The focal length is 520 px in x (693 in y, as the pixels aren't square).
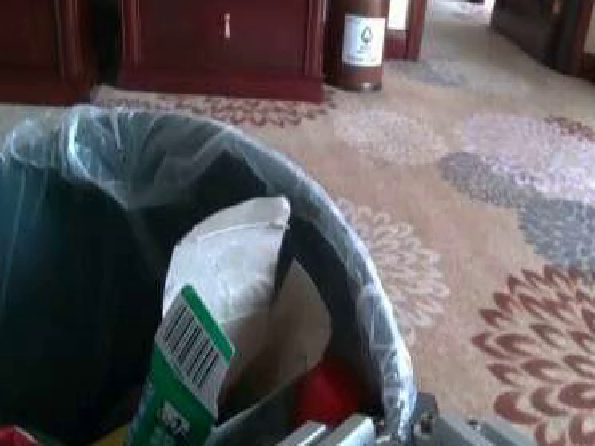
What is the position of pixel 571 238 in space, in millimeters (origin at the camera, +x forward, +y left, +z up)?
(1109, -621, -27)

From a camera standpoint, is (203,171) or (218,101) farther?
(218,101)

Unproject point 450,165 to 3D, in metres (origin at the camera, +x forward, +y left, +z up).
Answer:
(1.361, -0.412, 0.116)

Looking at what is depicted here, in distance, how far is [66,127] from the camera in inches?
9.92

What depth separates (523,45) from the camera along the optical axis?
8.651ft

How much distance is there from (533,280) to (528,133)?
0.789 m

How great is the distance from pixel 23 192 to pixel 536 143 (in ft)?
5.231

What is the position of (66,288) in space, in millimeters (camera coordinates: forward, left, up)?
(267, 110, -24)

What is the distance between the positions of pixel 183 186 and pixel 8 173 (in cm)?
7.2

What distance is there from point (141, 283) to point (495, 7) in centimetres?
309.6

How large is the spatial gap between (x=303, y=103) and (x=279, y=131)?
23.4 centimetres

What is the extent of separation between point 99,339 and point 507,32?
9.662 feet

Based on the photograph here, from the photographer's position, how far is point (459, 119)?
1.649m

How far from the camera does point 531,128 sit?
1.671 m

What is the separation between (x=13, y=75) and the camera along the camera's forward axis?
4.519 feet

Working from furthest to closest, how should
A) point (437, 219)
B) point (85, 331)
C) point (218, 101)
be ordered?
1. point (218, 101)
2. point (437, 219)
3. point (85, 331)

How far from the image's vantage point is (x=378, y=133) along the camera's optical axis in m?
1.487

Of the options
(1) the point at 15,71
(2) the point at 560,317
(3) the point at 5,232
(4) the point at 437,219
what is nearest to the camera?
(3) the point at 5,232

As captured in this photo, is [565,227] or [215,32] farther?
[215,32]

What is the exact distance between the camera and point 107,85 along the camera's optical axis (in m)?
1.522

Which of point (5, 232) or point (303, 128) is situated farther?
point (303, 128)

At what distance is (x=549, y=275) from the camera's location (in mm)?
985

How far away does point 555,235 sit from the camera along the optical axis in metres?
1.111
